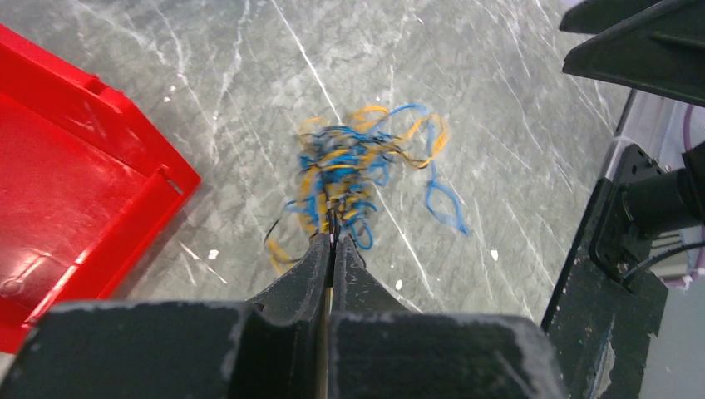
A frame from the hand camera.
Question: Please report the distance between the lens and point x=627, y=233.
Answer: Roughly 39.3 cm.

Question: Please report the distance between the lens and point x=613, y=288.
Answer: Roughly 37.4 cm.

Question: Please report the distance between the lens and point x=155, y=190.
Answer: Roughly 20.3 cm.

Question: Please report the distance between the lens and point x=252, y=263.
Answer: Roughly 25.2 cm.

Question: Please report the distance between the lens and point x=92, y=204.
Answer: Roughly 22.6 cm.

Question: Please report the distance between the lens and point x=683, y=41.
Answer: Roughly 16.1 cm.

